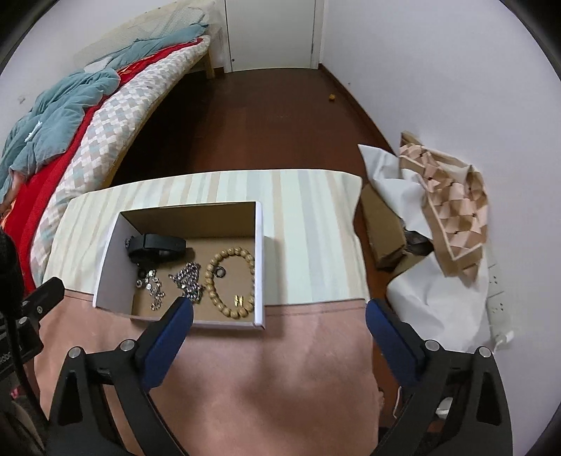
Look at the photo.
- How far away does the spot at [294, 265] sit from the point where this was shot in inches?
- About 9.9 inches.
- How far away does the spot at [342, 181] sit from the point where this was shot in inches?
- About 12.8 inches.
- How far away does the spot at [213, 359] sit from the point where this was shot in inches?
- About 7.8 inches.
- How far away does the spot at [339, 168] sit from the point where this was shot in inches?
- About 36.6 inches.
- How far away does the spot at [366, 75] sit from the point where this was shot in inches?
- About 36.4 inches.
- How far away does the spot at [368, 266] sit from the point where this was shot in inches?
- About 27.7 inches.
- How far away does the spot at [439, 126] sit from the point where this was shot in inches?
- About 21.2 inches.
